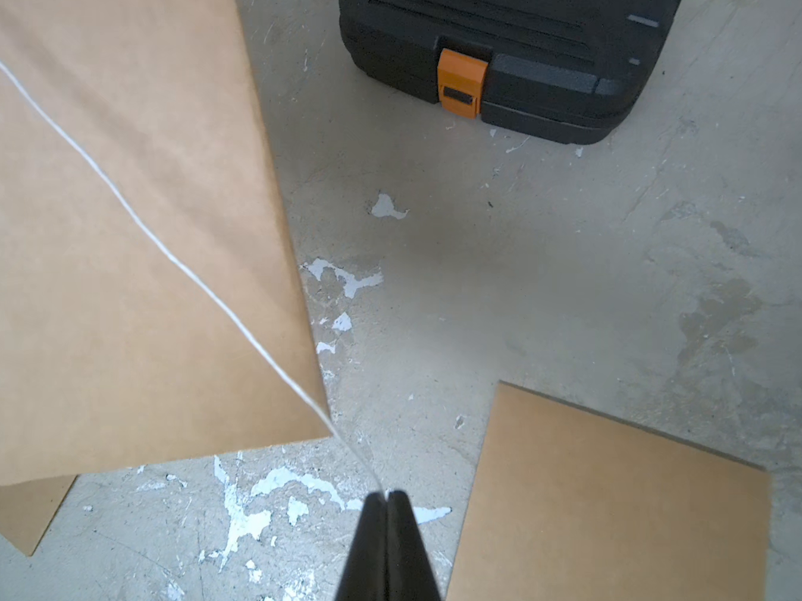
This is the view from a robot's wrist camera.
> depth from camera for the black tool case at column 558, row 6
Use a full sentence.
The z-distance from the camera to the black tool case at column 558, row 6 is 29.7 cm.
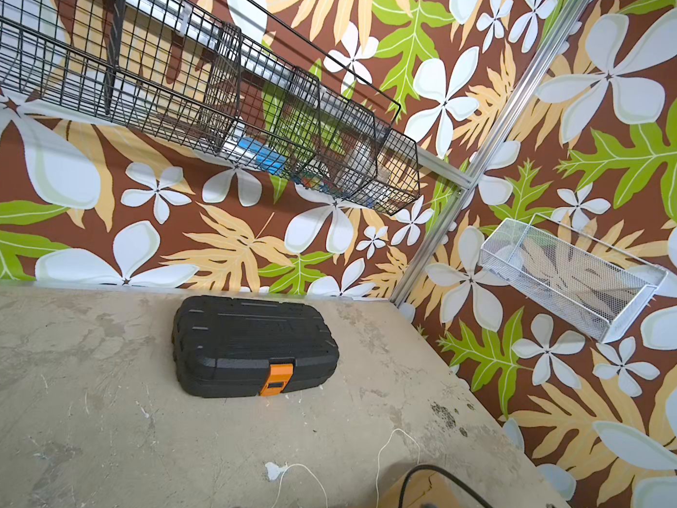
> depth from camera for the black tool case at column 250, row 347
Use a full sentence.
The z-distance from the camera to the black tool case at column 250, row 347 is 43.8 cm.
